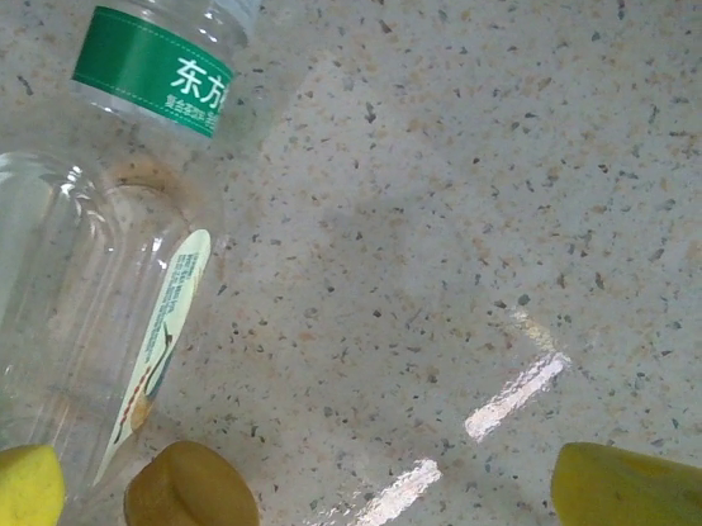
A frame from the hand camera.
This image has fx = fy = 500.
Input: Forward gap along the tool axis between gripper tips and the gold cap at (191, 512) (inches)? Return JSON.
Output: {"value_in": 1}
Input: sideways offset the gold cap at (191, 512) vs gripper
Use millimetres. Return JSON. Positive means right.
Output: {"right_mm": -31}
